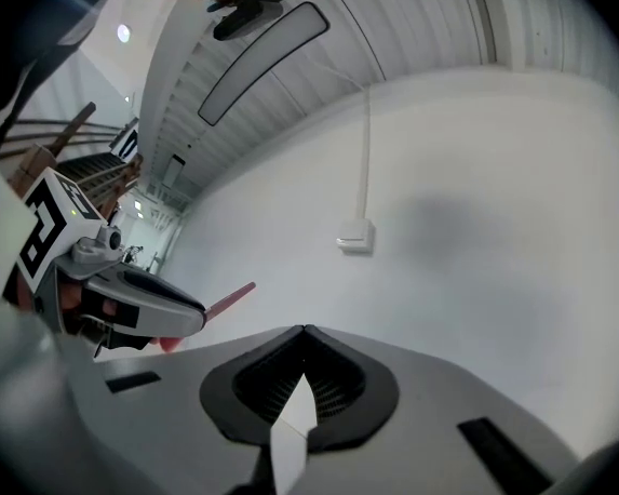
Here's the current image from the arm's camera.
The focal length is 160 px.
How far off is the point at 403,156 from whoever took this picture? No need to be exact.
47 centimeters

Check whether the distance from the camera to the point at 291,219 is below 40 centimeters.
no

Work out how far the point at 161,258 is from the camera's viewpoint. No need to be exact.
275 centimeters

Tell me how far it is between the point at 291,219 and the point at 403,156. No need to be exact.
49 centimeters

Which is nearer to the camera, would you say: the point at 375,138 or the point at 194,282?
the point at 375,138

